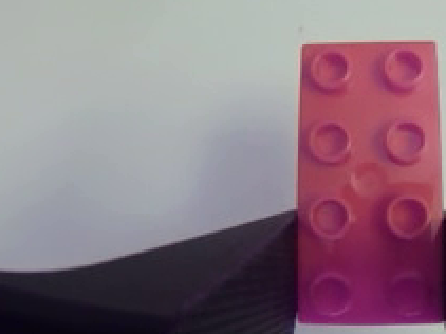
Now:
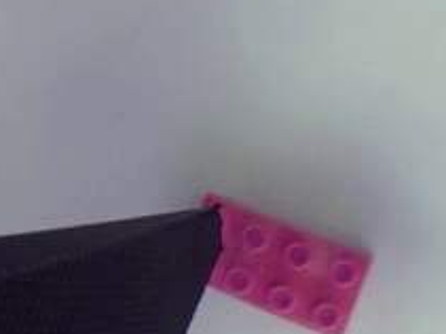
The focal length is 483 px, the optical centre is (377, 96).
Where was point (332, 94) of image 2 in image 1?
[178, 3]
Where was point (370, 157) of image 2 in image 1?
[210, 42]
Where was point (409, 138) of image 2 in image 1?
[239, 23]
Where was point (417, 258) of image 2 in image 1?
[255, 115]
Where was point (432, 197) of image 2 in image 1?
[262, 64]
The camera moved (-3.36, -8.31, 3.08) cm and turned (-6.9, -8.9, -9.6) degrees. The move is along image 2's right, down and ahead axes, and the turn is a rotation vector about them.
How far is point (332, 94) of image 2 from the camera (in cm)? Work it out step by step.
Same point in image 1: (178, 3)
Lens distortion: too large to triangulate
Depth ~ 18.9 cm
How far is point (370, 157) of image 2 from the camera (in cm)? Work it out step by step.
Same point in image 1: (210, 42)
Lens distortion: too large to triangulate
Depth ~ 18.3 cm
